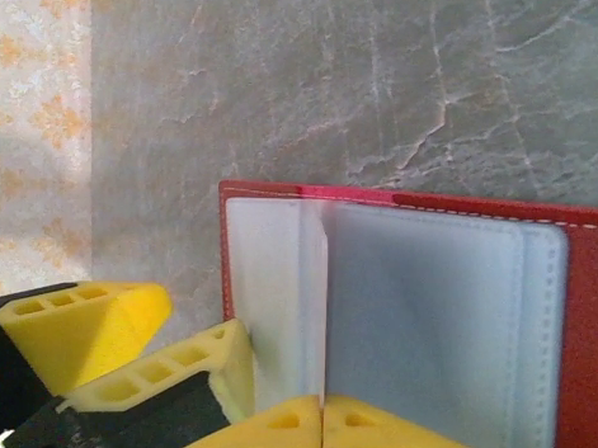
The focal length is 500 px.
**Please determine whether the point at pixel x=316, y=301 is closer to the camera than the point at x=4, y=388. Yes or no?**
Yes

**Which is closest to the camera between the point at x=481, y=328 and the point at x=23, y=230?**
The point at x=481, y=328

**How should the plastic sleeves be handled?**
Gently, without creasing or tearing them.

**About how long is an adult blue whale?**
Roughly 25 metres.

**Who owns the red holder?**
The photo can't tell who owns it.

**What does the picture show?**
An open red stitched holder with clear plastic sleeves lies on a grey marbled surface, with yellow and black gripper fingers in front of it.

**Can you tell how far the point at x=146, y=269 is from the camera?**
34.7cm

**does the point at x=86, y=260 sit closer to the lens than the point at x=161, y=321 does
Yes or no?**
No

